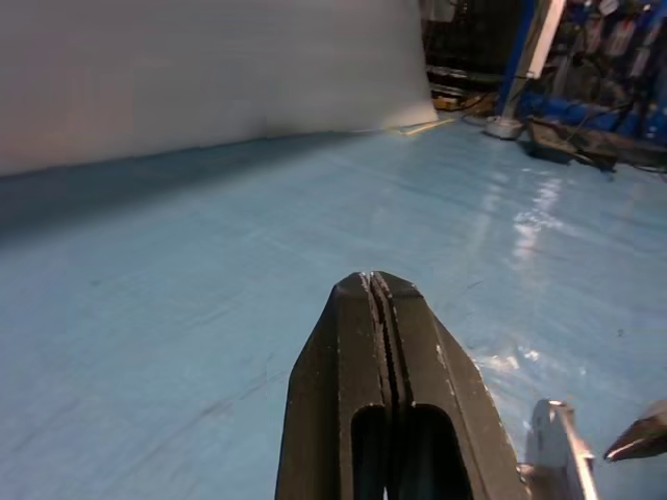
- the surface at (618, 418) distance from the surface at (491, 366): 79 millimeters.
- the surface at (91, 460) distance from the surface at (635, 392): 329 millimeters.
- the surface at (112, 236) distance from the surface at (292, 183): 239 millimeters.
